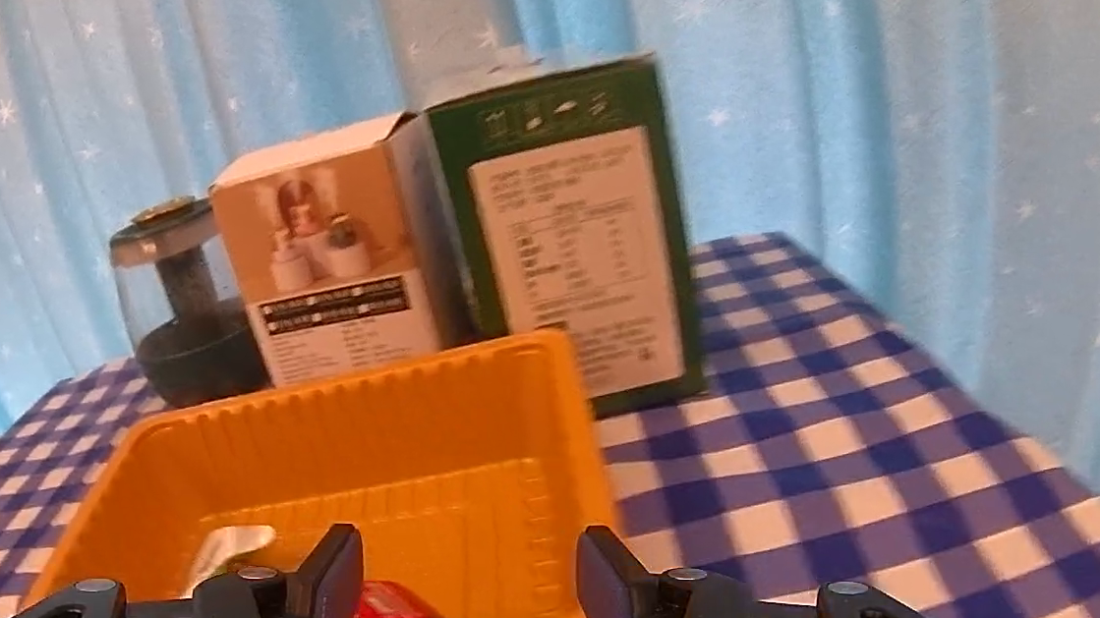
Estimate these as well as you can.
1. How much jaw opening does the green box at (555, 162) require? No need to be exact.
roughly 12 cm
2. The green box at (555, 162) from the red packet at (391, 614), distance? No need to be exact.
roughly 24 cm
3. Between the green box at (555, 162) and the red packet at (391, 614), which is at greater depth?
the green box
